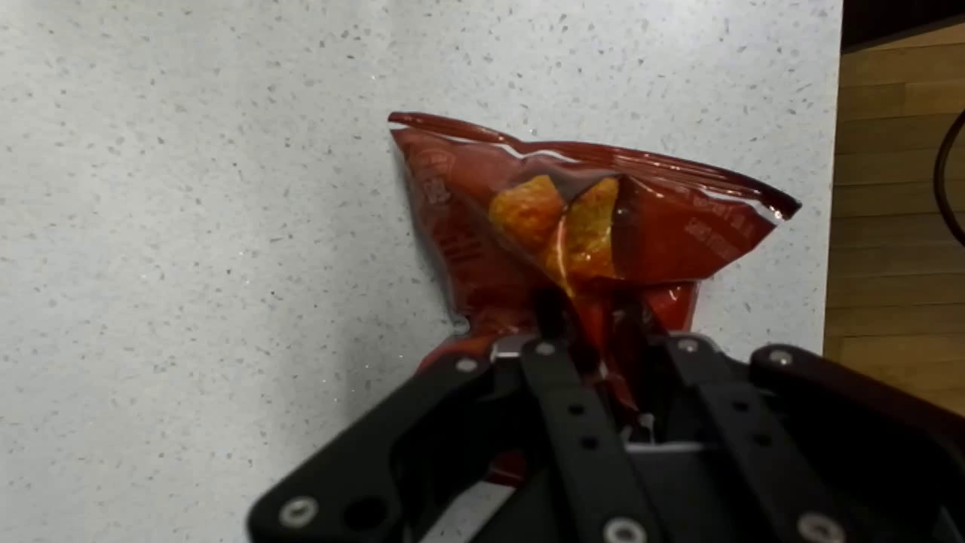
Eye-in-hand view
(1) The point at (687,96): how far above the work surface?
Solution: Its height is 0.0 inches.
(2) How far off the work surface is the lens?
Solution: It's 8.7 inches up.
